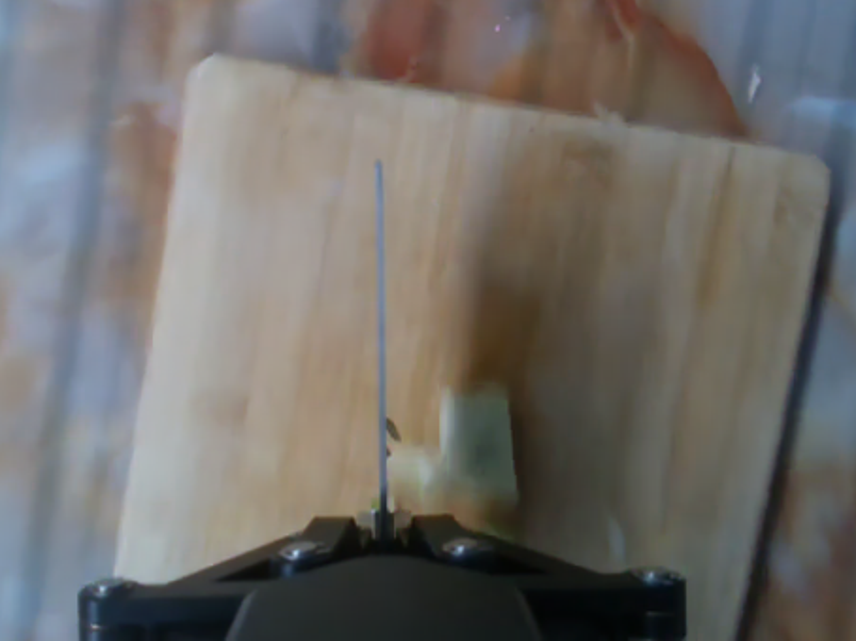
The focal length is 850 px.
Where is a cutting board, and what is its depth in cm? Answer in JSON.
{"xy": [602, 244], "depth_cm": 31.2}
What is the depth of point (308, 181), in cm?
30.9
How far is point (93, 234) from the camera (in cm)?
32.9
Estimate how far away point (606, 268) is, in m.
0.313
